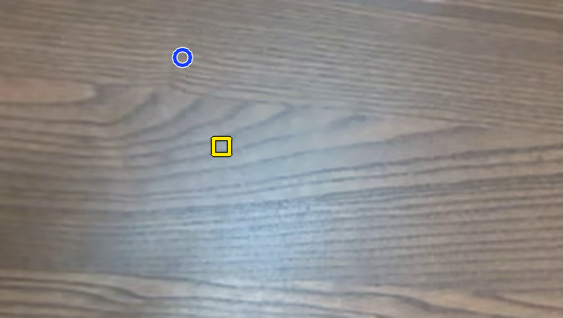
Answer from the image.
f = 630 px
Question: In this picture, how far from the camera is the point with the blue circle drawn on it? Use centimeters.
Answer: 43.1 centimeters

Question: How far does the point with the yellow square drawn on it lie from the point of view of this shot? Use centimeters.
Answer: 42.6 centimeters

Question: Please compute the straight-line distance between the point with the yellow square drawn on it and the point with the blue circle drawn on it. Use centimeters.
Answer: 6.7 centimeters

